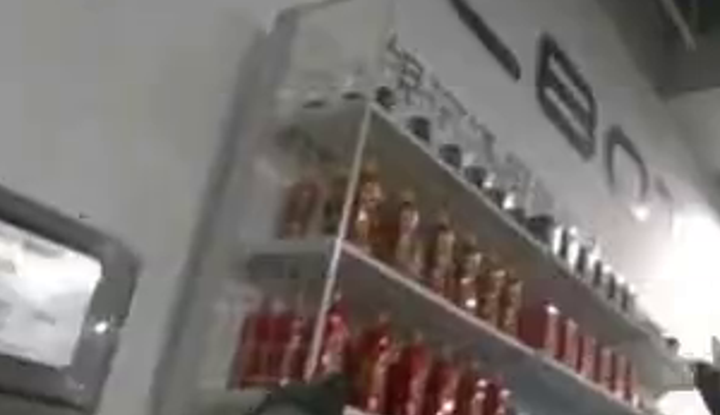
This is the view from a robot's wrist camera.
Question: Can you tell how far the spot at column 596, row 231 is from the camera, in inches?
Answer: 140.5 in

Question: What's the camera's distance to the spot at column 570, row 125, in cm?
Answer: 343.1 cm

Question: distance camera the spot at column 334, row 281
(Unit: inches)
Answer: 63.4 in

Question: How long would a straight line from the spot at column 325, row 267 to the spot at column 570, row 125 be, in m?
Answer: 2.124 m

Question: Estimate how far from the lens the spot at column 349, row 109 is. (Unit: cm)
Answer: 169.7 cm

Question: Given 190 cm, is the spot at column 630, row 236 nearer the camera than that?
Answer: no

